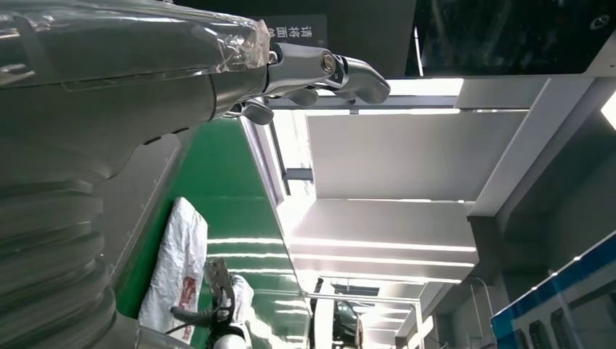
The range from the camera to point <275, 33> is 0.341m.
